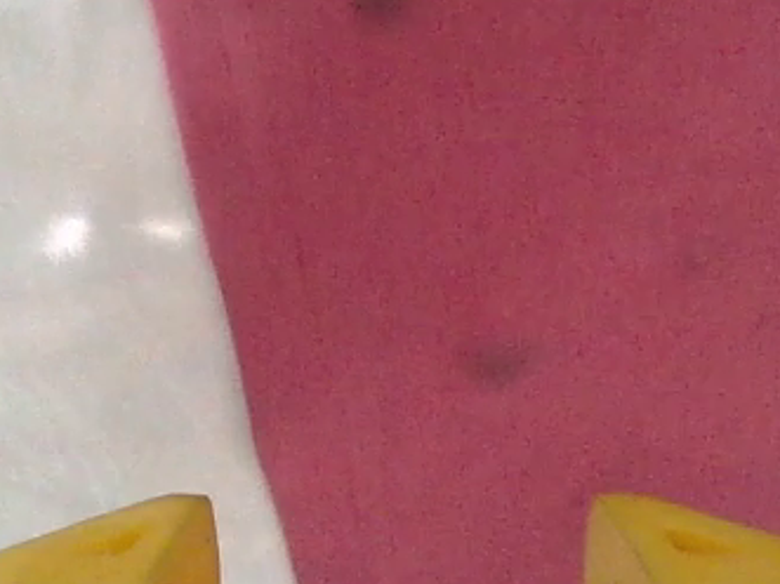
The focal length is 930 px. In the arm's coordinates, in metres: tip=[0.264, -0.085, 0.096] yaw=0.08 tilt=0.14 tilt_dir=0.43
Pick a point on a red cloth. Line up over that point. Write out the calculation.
Red cloth: pixel (668, 97)
Going straight down, the gripper lands at: (336, 215)
Error right in the picture ≈ 0.060 m
Error up in the picture ≈ 0.019 m
Picture right, in the arm's axes = (cos(yaw), sin(yaw)) = (cos(0.08), sin(0.08)) = (0.997, 0.080)
Picture up, in the arm's axes = (-sin(yaw), cos(yaw)) = (-0.080, 0.997)
Move = error right × picture right + error up × picture up = 0.060 × (0.997, 0.080) + 0.019 × (-0.080, 0.997) = (0.058, 0.024) m
Target = tip + move = (0.264, -0.085) + (0.058, 0.024) = (0.322, -0.061) m
Distance to move = √(0.058² + 0.024²) = 0.063 m
Already lined up (within 0.02 m)? 0.063 ≥ 0.02, so no
